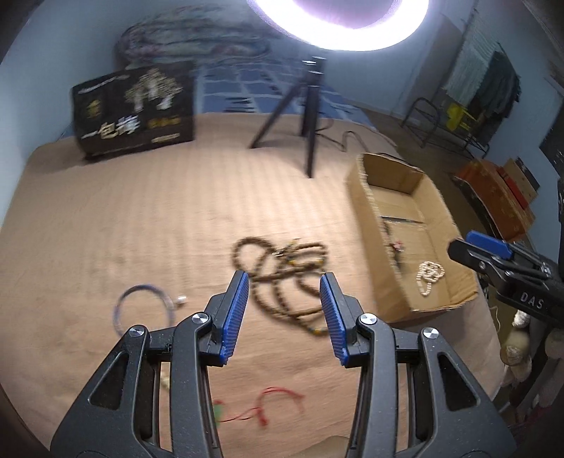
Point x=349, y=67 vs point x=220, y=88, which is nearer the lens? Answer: Point x=220, y=88
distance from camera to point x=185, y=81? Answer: 27.8 cm
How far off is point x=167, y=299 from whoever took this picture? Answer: 19.6 cm
